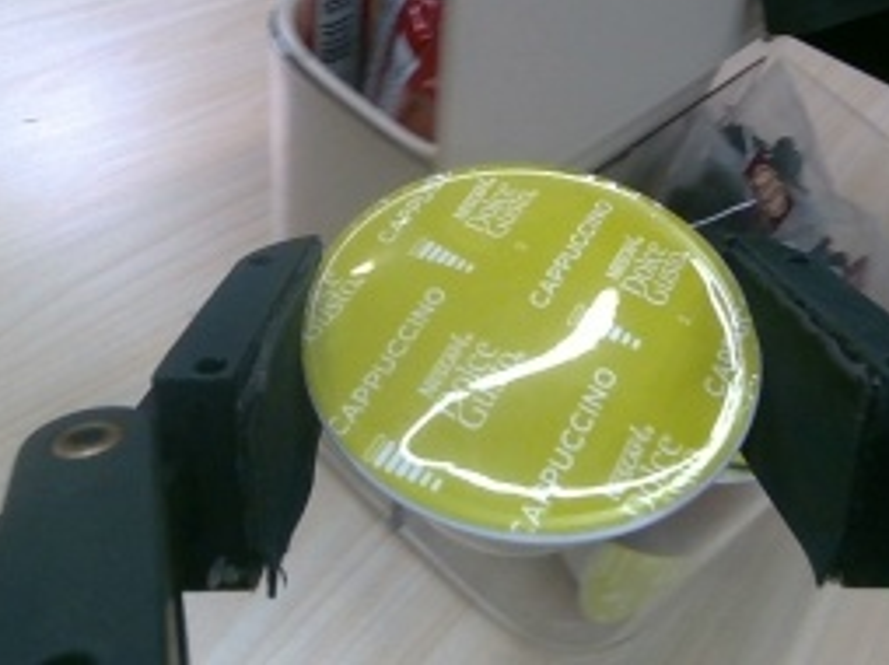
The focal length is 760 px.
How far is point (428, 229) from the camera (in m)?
0.090
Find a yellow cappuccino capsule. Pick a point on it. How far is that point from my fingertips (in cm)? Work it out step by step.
Where the fingertips would meet: pixel (513, 295), depth ~ 11.4 cm
Yellow cappuccino capsule: pixel (533, 341), depth ~ 8.1 cm
Forward = object depth - fingertip depth = 8.1 - 11.4 = -3.3 cm
Right of the fingertips ~ -0.1 cm
Down from the fingertips ~ 0.3 cm
Distance = sqrt(forward**2 + right**2 + down**2) = sqrt((-3.3)**2 + (-0.1)**2 + 0.3**2) = 3.3 cm
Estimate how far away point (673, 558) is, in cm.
16.9
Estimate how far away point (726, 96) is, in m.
0.247
